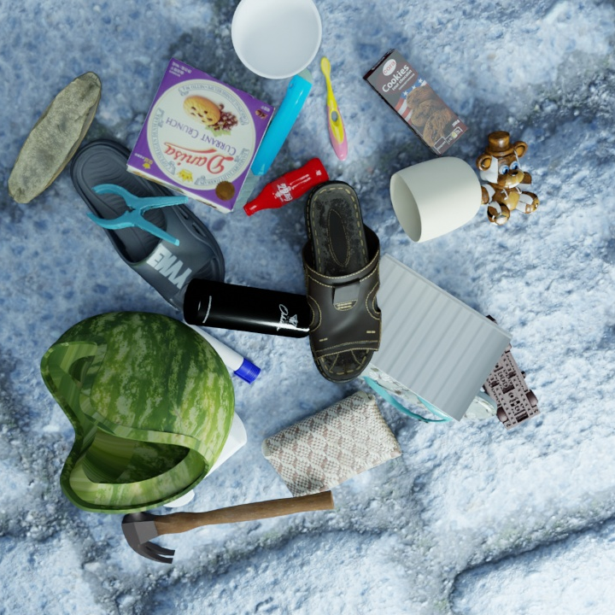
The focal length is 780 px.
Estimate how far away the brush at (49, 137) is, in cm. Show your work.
Edge pixels: (96, 74), (15, 201)
True size parallel to the image plane ≈ 19.1 cm
Size in pixels = √((96 − 15)² + (201 − 74)²) = 151 px
Depth = focal length × true size ÷ size in pixels = 780 × 19.1 ÷ 151 = 98.7 cm
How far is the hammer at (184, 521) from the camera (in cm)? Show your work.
Edge pixels: (122, 532), (333, 508)
True size parallel to the image plane ≈ 32.0 cm
Size in pixels = √((333 − 122)² + (532 − 508)²) = 212 px
Depth = focal length × true size ÷ size in pixels = 780 × 32.0 ÷ 212 = 117.7 cm
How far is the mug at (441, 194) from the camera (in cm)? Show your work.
Edge pixels: (394, 212), (479, 180)
True size parallel to the image plane ≈ 11.9 cm
Size in pixels = √((479 − 394)² + (212 − 180)²) = 91 px
Depth = focal length × true size ÷ size in pixels = 780 × 11.9 ÷ 91 = 102.0 cm
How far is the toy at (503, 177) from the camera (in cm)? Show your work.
Edge pixels: (489, 134), (508, 219)
True size parallel to the image plane ≈ 11.7 cm
Size in pixels = √((508 − 489)² + (219 − 134)²) = 87 px
Depth = focal length × true size ÷ size in pixels = 780 × 11.7 ÷ 87 = 104.9 cm
